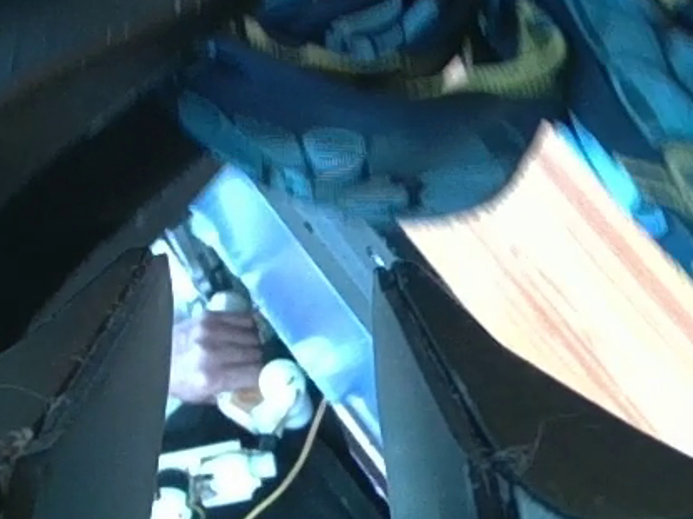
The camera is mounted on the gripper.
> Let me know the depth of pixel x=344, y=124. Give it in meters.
0.142 m
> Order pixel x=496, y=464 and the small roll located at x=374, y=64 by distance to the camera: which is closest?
Pixel x=496, y=464
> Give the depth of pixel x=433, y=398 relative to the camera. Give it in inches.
3.7 in
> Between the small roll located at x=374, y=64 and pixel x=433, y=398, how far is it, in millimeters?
64 mm
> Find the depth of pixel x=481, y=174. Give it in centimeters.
14.8 cm
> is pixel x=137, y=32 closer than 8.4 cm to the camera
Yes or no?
No
